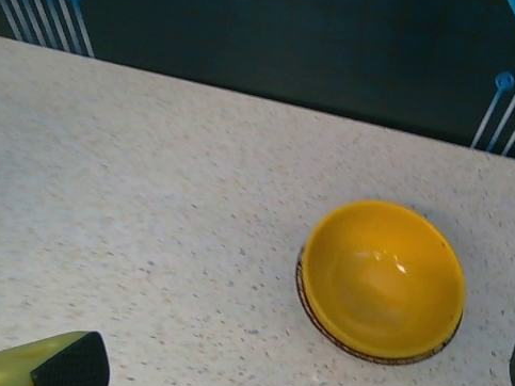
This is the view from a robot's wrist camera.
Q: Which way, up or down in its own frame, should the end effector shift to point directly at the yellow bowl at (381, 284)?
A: down
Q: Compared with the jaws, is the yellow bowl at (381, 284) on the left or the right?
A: right
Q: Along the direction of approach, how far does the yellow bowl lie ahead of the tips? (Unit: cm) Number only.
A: 18.3
